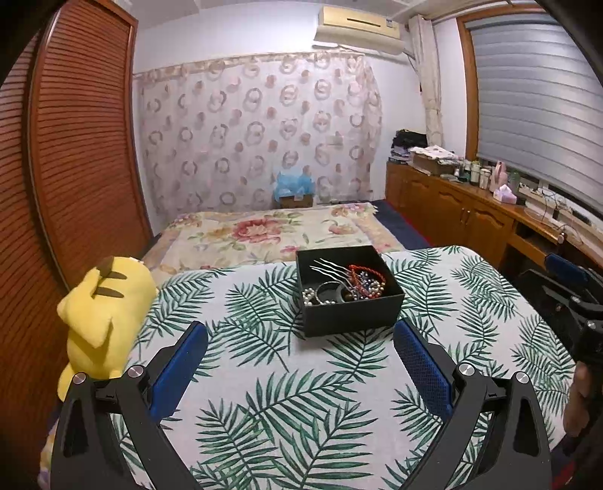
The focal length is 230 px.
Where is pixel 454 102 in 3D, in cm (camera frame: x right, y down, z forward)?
(138.7, -140.0, 140.8)

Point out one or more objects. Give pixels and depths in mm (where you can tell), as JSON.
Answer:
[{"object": "red braided bracelet", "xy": [367, 273]}, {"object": "floral bedspread", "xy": [271, 230], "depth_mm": 1241}, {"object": "silver hair comb", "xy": [328, 268], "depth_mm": 362}, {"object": "wooden cabinet", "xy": [466, 204], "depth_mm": 1247}, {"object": "yellow plush toy", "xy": [101, 316]}, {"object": "slatted wooden wardrobe", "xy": [75, 150]}]

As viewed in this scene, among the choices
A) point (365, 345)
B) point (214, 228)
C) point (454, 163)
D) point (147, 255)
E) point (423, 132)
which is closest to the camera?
point (365, 345)

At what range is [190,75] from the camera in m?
1.416

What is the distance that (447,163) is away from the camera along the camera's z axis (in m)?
1.425

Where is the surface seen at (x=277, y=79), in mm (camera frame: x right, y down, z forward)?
(-216, -1568, 1614)

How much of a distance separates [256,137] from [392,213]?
4.413ft

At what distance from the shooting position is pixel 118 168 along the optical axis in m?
0.811

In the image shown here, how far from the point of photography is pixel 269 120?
1.804m

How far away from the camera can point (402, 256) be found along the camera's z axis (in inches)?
16.96

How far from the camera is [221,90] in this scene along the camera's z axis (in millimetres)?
1566

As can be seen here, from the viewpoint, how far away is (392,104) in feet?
6.022

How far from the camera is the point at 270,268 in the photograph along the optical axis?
0.409 m

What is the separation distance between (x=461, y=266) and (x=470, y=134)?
1813mm

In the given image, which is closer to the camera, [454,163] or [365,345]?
[365,345]

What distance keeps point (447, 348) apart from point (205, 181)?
217.3 cm

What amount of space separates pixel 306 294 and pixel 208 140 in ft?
6.502

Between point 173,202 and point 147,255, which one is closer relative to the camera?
point 147,255
